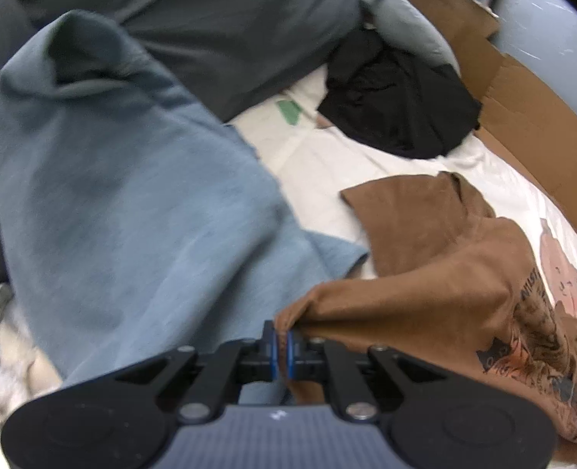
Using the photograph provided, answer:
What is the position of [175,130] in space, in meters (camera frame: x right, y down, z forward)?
(-0.093, -0.088, 0.213)

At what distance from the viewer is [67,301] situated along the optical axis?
0.170 metres

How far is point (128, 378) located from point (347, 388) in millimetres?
62

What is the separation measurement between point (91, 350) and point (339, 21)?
51.6cm

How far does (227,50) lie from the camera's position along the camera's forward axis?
29.6cm

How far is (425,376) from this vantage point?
2.81 inches

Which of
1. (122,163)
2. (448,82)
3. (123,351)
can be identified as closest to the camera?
(123,351)

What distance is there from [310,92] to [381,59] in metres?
0.145

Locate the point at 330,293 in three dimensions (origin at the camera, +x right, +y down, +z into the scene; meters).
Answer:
(0.023, 0.032, 0.153)

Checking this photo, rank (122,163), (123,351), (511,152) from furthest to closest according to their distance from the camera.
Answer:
(511,152), (122,163), (123,351)

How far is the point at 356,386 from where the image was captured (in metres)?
0.065

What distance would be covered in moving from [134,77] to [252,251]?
176mm

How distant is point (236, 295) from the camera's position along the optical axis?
18.3 cm

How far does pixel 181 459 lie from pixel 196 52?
1.164ft

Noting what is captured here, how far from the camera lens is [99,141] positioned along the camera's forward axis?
0.179 metres

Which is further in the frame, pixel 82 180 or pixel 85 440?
pixel 82 180

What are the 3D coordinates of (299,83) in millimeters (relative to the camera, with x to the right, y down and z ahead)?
(19, -241, 408)

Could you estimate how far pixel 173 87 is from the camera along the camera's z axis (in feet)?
0.710

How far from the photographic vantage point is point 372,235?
28.7 centimetres

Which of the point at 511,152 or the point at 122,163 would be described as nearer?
the point at 122,163

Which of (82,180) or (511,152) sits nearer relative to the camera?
(82,180)

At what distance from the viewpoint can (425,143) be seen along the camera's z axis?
364 mm

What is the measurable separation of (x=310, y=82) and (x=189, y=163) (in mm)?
293
